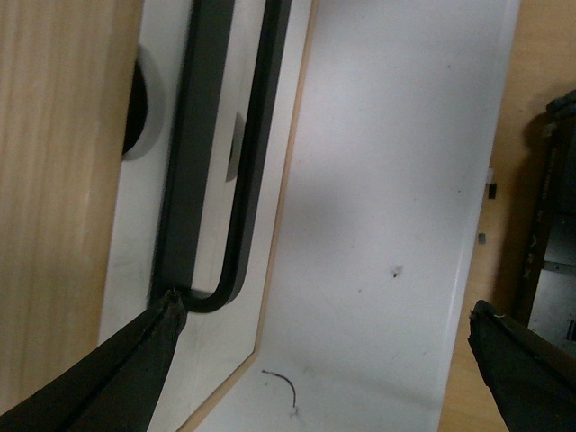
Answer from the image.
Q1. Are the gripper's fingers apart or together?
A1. Apart, so it's open.

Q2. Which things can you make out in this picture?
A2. There is a light wood surface, a white panel with a long black handle, a flat white surface, a dark object at the right edge, and two black gripper fingers.

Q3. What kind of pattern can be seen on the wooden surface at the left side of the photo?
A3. It has a light brown wood grain with fine streaks.

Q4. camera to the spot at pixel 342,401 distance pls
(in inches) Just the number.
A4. 12.0

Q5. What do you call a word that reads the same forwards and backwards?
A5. A palindrome.

